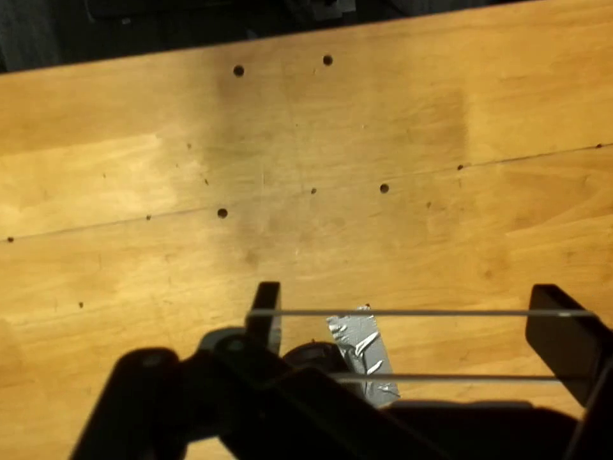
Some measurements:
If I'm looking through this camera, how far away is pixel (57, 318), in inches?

18.4 in

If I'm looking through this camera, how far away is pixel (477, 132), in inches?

17.6 in

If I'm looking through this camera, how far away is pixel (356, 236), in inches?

18.4 in

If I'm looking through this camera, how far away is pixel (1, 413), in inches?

19.4 in

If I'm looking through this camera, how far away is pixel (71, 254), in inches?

17.7 in

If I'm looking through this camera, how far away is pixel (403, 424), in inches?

3.1 in

